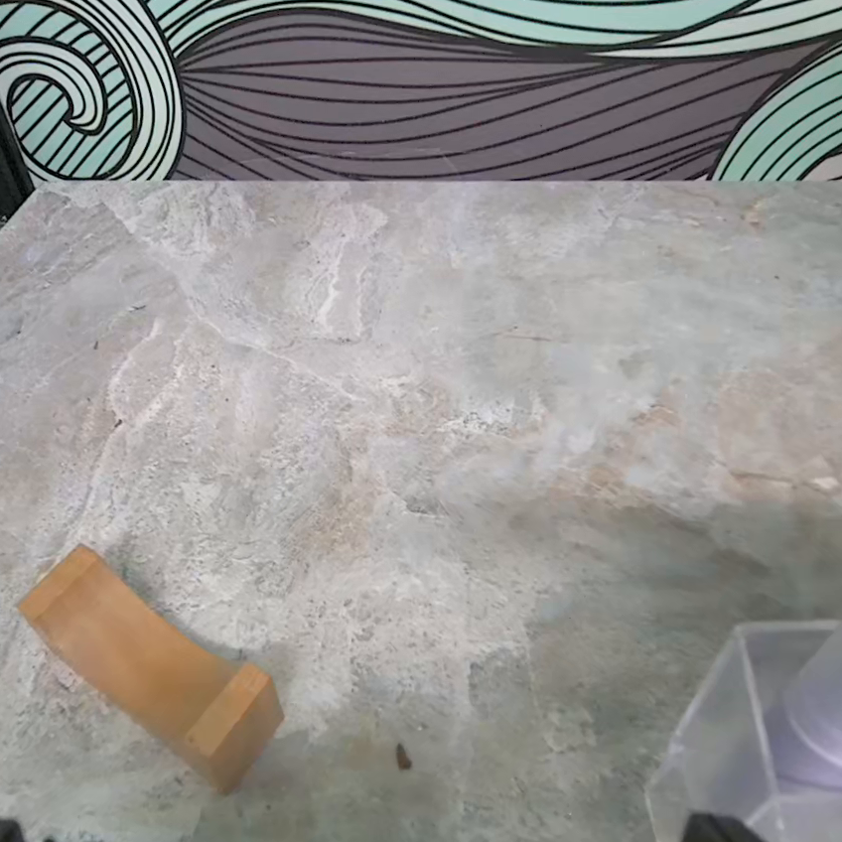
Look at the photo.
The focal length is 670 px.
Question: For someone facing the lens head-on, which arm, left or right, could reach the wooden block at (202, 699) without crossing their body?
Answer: right

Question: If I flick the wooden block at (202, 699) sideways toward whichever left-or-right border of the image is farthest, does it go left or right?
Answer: right

